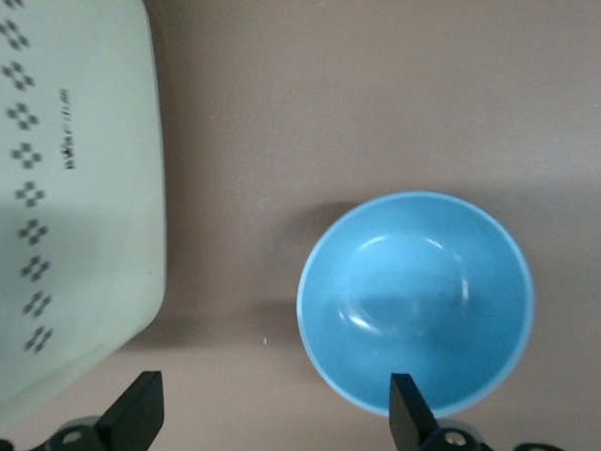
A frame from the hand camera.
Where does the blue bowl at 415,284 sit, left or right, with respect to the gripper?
Right.
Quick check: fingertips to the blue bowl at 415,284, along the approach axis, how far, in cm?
Approx. 10.6 centimetres.
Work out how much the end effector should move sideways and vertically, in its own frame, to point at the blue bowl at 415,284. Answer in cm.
Right 8.8 centimetres and up 2.8 centimetres.
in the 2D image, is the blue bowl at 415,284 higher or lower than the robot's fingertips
Higher.
